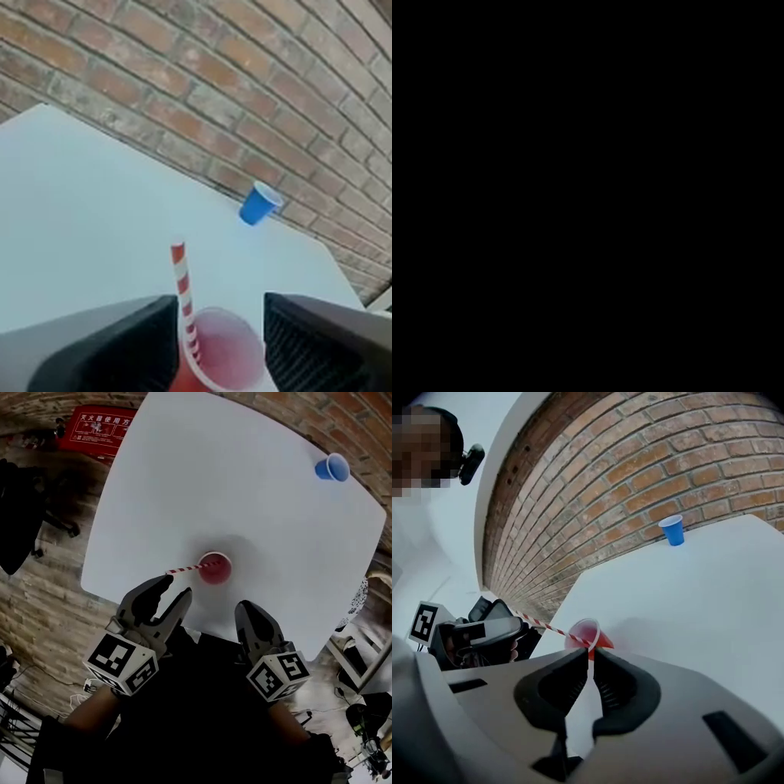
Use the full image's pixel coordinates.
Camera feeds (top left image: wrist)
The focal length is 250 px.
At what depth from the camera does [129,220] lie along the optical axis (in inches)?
14.31

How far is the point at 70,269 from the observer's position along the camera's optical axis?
0.832 feet

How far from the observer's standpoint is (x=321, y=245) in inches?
27.84

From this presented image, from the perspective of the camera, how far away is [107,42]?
0.416 meters

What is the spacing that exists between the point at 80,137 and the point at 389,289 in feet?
4.367

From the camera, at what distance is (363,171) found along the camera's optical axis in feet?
2.054

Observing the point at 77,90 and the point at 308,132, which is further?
the point at 308,132

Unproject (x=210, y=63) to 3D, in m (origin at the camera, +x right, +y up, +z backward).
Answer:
(0.024, 0.255, -0.451)

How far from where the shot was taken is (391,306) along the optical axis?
36.80 inches

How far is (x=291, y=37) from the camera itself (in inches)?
16.92

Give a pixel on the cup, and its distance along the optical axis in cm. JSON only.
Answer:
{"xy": [215, 357], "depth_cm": 20.4}

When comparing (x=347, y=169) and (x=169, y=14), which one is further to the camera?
(x=347, y=169)

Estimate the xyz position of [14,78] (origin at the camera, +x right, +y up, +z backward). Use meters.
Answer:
(-0.371, 0.226, -0.432)

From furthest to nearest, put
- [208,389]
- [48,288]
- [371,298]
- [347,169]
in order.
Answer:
[371,298], [347,169], [48,288], [208,389]

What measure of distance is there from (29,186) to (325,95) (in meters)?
0.580

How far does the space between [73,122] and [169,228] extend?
0.946 feet

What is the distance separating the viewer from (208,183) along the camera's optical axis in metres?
0.599

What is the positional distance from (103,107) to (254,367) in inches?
19.30
